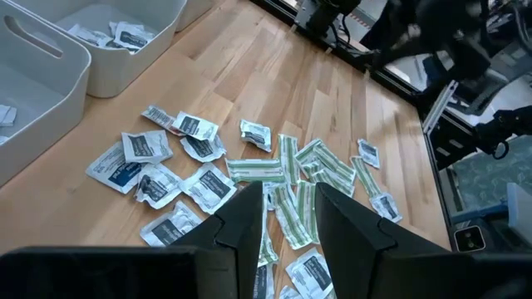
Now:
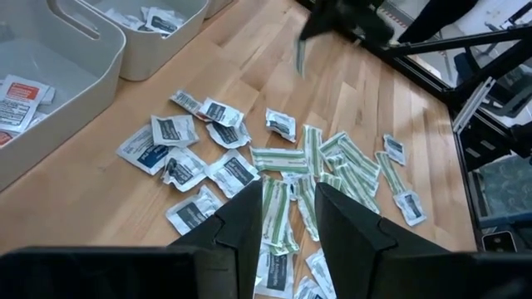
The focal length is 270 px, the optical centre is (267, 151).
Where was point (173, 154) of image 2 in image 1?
[146, 170]
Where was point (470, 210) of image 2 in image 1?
[442, 207]
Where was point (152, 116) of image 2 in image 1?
[123, 133]
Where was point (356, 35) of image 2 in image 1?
[327, 44]
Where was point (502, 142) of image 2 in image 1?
[468, 140]
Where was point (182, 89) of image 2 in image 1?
[154, 104]
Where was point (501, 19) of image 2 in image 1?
hidden
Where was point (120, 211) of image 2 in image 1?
[92, 233]
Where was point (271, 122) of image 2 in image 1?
[246, 133]
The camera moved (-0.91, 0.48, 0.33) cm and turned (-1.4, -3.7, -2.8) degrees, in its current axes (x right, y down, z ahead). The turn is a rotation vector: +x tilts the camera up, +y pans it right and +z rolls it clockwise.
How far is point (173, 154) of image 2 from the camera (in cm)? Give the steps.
In image 1: (146, 170)
Lens distortion: small
Without the rotation = (146, 170) rotated by (1.4, 3.7, 2.8) degrees = (166, 158)
Parallax in x = 166 − 173 = -7 px, too small to triangulate
Depth ≈ 29.9 cm
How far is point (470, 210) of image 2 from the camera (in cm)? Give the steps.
In image 1: (442, 207)
Lens distortion: small
Without the rotation = (442, 207) rotated by (1.4, 3.7, 2.8) degrees = (464, 212)
Parallax in x = 464 − 470 = -6 px, too small to triangulate
Depth ≈ 50.6 cm
